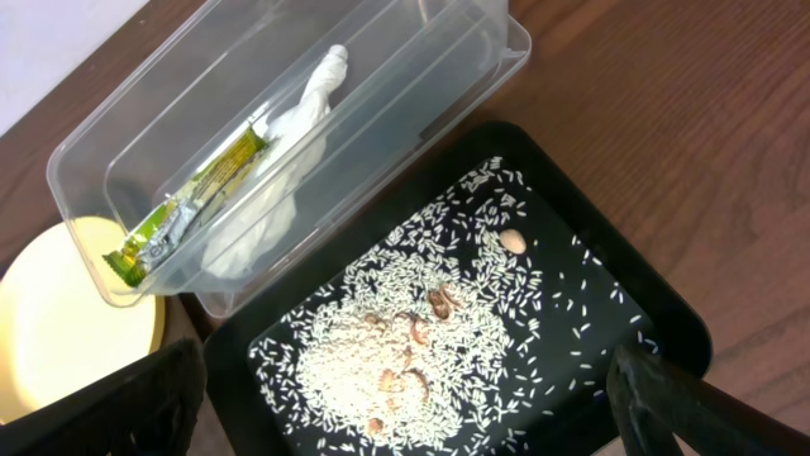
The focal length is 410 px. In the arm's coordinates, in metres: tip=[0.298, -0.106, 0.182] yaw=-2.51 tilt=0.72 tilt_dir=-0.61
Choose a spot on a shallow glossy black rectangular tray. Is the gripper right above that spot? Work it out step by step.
Shallow glossy black rectangular tray: at (572, 432)
Spot straight below the gripper: (479, 346)
Error right in the image ≈ 0.053 m
Error up in the image ≈ -0.049 m
Image right, in the arm's axes = (cos(yaw), sin(yaw)) = (cos(-2.51), sin(-2.51)) = (-0.807, -0.590)
Image up, in the arm's axes = (-sin(yaw), cos(yaw)) = (0.590, -0.807)
Move = error right × image right + error up × image up = 0.053 × (-0.807, -0.590) + (-0.049) × (0.590, -0.807) = (-0.072, 0.008) m
Target = tip + move = (0.298, -0.106) + (-0.072, 0.008) = (0.226, -0.098) m
Distance to move = √((-0.072)² + 0.008²) = 0.072 m
Lined up (within 0.02 m)? 0.072 ≥ 0.02, so no
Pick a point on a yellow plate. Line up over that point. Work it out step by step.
Yellow plate: at (71, 337)
Spot straight below the gripper: (479, 346)
Error right in the image ≈ -0.353 m
Error up in the image ≈ 0.000 m
Image right, in the arm's axes = (cos(yaw), sin(yaw)) = (cos(-2.51), sin(-2.51)) = (-0.807, -0.590)
Image up, in the arm's axes = (-sin(yaw), cos(yaw)) = (0.590, -0.807)
Move = error right × image right + error up × image up = -0.353 × (-0.807, -0.590) + 0.000 × (0.590, -0.807) = (0.285, 0.208) m
Target = tip + move = (0.298, -0.106) + (0.285, 0.208) = (0.583, 0.102) m
Distance to move = √(0.285² + 0.208²) = 0.353 m
Lined up before the move (within 0.02 m)? 0.353 ≥ 0.02, so no
